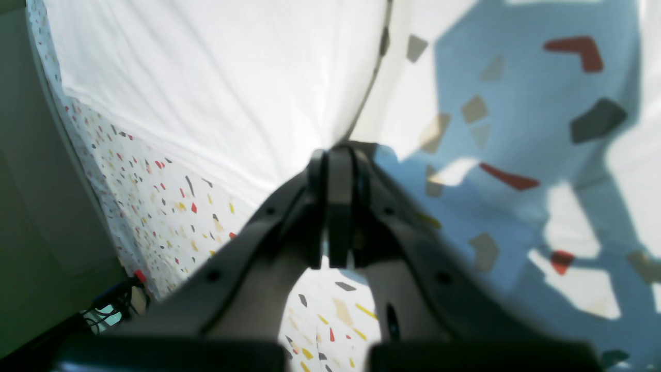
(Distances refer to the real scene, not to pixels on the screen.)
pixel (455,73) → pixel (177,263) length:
16.7 inches
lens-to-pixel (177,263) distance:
15.3 inches
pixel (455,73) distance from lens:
3.1 inches
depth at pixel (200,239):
11.4 inches
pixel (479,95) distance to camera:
3.1 inches
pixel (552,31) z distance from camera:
2.5 inches
